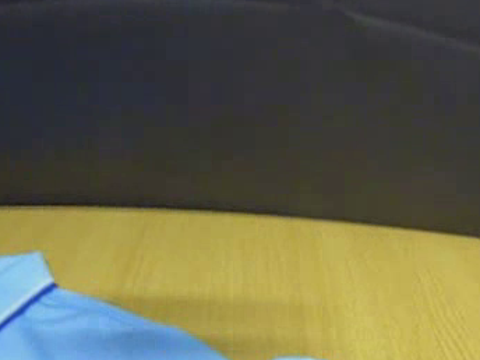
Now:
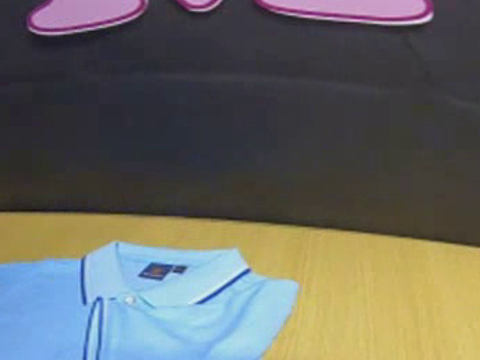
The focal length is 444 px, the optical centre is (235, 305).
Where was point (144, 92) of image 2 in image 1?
out of view
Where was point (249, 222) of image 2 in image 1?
[78, 207]
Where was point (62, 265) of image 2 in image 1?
out of view
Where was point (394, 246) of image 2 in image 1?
[277, 231]
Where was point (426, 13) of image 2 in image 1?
out of view
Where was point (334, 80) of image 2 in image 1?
out of view
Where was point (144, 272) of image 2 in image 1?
out of view
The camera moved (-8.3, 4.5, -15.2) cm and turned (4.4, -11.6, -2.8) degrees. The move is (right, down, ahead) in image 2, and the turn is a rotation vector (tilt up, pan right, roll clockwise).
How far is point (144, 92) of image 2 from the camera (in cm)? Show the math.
In image 1: out of view, so can't triangulate
Depth ≈ 45.6 cm
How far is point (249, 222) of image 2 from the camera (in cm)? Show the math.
In image 1: (78, 207)
Lens distortion: too large to triangulate
Depth ≈ 59.7 cm
